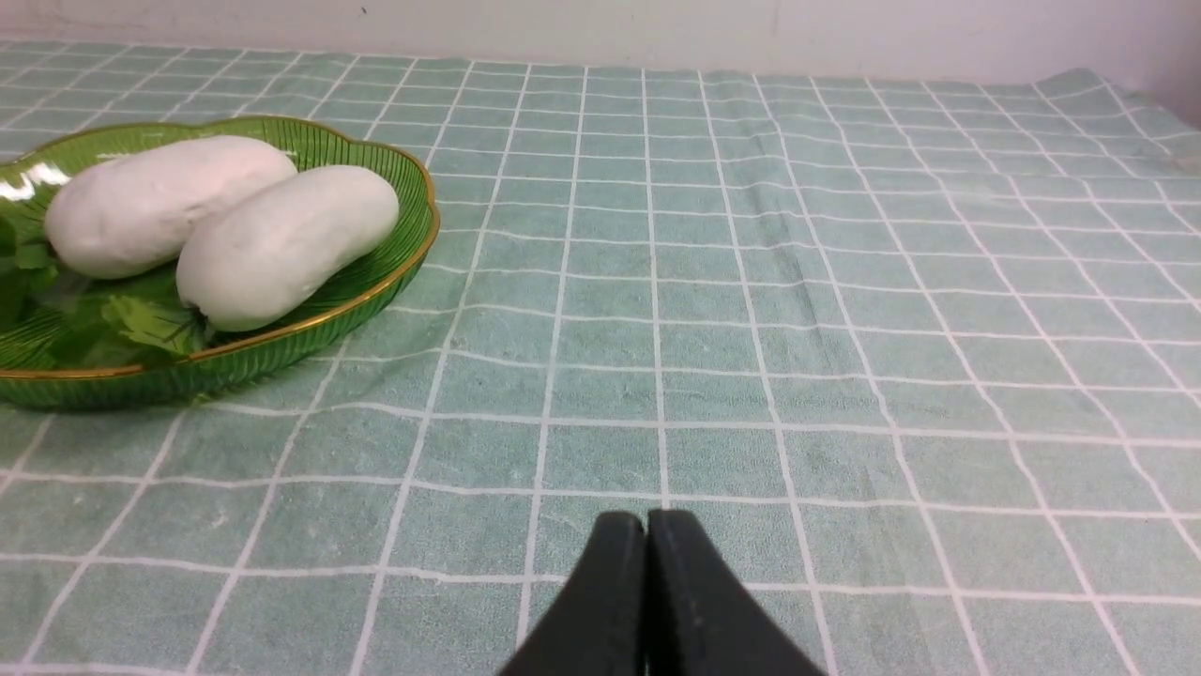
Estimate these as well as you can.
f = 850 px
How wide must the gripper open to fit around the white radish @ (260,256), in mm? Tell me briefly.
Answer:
Close to 52 mm.
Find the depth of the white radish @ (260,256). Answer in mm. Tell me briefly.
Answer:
Around 353 mm.
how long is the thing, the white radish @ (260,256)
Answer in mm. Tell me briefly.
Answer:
Estimated 108 mm.
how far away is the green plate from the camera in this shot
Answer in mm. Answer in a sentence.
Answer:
The camera is 321 mm from the green plate.
